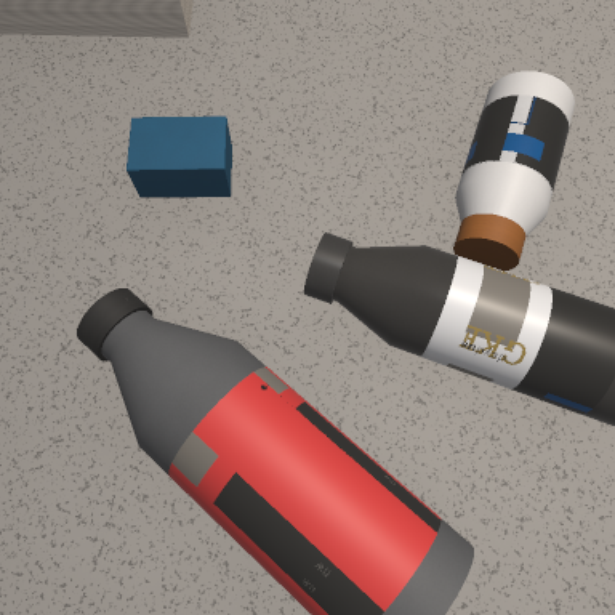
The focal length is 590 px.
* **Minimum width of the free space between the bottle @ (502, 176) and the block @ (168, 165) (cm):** 11.2
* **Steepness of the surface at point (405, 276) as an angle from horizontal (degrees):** 21
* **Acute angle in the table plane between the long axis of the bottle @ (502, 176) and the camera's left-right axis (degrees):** 70
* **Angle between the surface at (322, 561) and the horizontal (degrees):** 24
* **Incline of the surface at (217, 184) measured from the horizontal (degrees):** 90
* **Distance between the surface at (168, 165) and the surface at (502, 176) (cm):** 15.5
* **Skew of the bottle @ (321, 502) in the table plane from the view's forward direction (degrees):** 50
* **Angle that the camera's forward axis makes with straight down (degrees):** 20
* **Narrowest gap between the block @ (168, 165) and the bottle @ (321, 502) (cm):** 6.3
